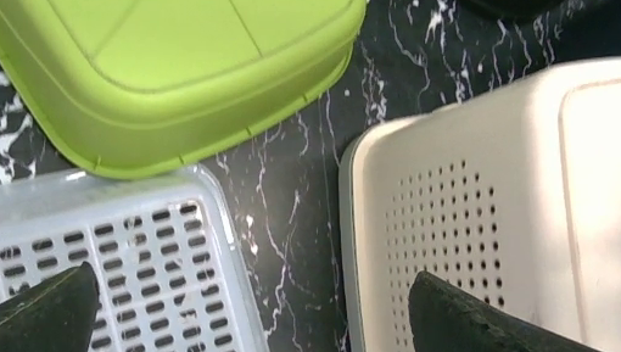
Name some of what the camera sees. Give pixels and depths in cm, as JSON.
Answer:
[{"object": "cream container", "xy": [542, 194], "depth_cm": 28.2}, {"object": "basket", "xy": [152, 328], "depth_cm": 27.3}]

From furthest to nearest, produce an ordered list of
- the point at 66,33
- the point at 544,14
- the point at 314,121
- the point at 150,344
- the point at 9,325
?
1. the point at 544,14
2. the point at 314,121
3. the point at 66,33
4. the point at 150,344
5. the point at 9,325

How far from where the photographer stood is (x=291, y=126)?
1.453 ft

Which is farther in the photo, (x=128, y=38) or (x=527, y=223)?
(x=128, y=38)

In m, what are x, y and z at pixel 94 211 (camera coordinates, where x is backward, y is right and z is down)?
(-0.270, -0.115, 0.019)

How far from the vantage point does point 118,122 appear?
31.5 cm

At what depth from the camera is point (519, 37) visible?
1.881 feet

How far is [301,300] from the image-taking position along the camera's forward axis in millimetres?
416

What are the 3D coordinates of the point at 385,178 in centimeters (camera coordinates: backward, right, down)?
(-40.4, 5.5, 0.2)

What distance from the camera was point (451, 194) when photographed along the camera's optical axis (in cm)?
33.8

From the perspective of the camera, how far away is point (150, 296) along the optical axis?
272 millimetres

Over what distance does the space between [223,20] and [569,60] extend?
1.325 feet

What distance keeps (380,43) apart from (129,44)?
25.5 centimetres

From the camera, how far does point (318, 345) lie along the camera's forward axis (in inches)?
16.33

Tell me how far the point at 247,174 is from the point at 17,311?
32.3cm

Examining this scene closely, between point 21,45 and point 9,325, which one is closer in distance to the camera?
point 9,325

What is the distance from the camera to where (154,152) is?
0.36 m

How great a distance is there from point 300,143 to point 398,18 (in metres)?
0.17
